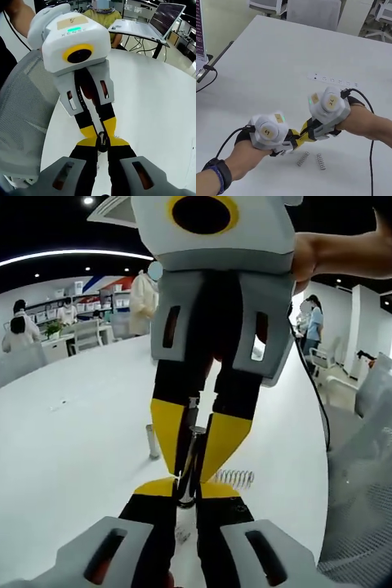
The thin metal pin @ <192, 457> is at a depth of 3.7 in.
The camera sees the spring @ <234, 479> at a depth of 8.1 in.
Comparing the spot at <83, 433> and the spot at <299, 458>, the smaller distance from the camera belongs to the spot at <299, 458>.
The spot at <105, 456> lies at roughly 9.0 in from the camera.
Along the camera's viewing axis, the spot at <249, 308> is 3.1 in out.
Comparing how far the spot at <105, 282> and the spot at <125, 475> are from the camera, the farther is the spot at <105, 282>.
